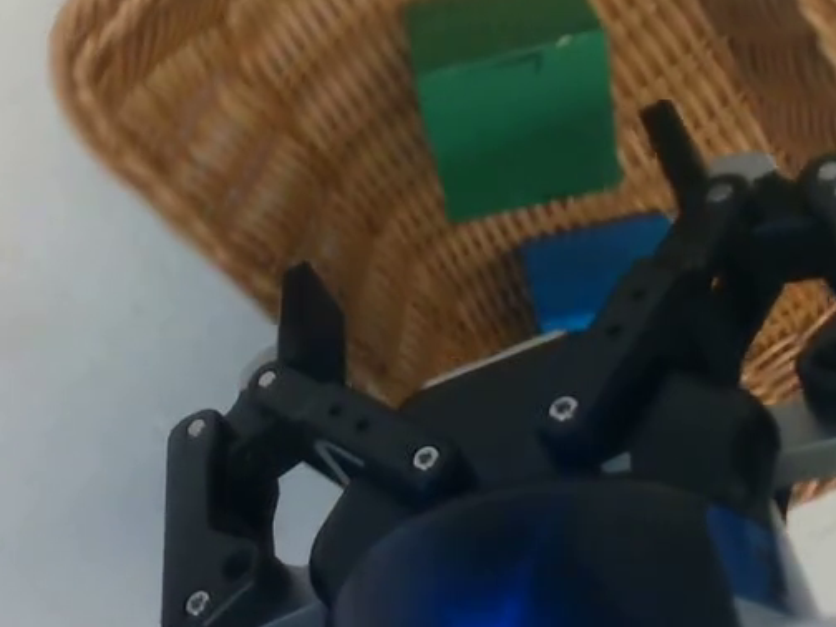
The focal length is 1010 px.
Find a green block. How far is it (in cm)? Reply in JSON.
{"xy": [510, 52], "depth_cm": 27.0}
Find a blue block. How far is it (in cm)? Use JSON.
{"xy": [576, 267], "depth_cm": 33.9}
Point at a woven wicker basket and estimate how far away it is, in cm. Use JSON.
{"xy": [233, 75], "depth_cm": 33.4}
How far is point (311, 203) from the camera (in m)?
0.338
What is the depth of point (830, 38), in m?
0.268
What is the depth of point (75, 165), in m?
0.358
